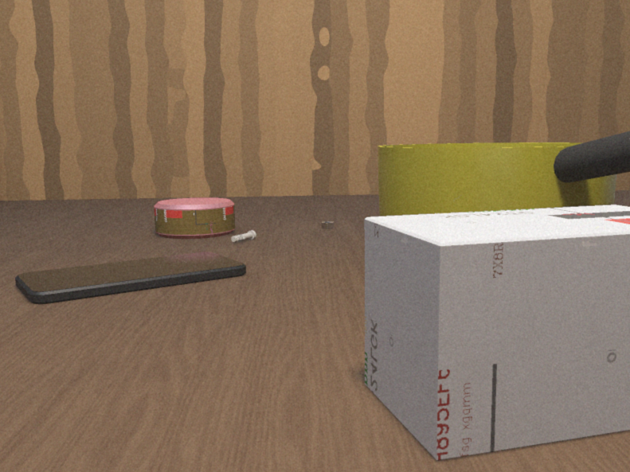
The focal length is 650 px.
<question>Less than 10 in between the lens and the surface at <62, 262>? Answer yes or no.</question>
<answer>No.</answer>
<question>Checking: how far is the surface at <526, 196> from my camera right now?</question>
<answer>15.9 in.</answer>
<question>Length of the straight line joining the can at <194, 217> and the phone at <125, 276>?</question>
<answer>8.3 in.</answer>
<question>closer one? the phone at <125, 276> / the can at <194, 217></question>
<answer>The phone.</answer>
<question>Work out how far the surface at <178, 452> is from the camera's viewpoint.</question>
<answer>8.6 in.</answer>
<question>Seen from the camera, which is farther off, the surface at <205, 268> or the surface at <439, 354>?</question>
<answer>The surface at <205, 268>.</answer>
